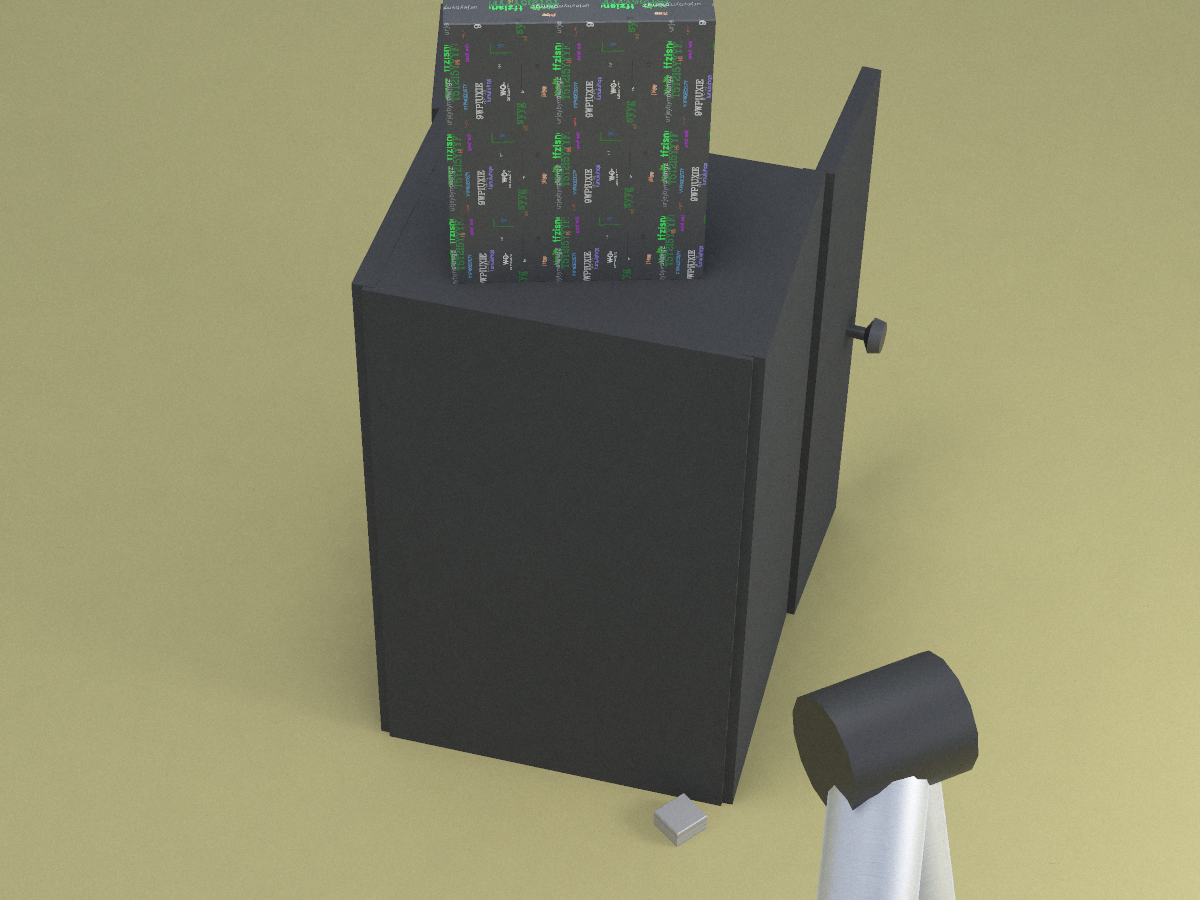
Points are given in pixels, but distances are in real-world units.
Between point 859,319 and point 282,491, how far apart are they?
538mm

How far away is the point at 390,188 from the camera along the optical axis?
8.200 feet

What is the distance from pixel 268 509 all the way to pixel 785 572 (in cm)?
43.9

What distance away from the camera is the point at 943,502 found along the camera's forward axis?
2.212m

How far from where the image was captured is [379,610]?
193.4 cm

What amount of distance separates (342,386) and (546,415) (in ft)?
1.910

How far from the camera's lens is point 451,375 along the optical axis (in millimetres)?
1750

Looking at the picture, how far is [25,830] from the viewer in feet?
6.419

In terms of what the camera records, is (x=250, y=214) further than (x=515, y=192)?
Yes

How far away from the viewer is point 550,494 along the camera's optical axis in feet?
5.912

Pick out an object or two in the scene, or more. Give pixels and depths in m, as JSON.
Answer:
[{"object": "box", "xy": [578, 138], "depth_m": 1.647}]

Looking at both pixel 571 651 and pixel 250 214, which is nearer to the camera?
pixel 571 651

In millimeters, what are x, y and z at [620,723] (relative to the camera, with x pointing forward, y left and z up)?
(1946, -15, -198)

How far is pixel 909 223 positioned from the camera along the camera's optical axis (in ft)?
8.111

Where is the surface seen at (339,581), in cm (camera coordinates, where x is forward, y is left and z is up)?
(213.9, 20.7, -10.5)

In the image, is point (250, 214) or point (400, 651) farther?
point (250, 214)

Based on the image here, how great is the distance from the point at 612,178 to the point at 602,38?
0.106 metres

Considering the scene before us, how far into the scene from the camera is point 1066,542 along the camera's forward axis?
2180 mm
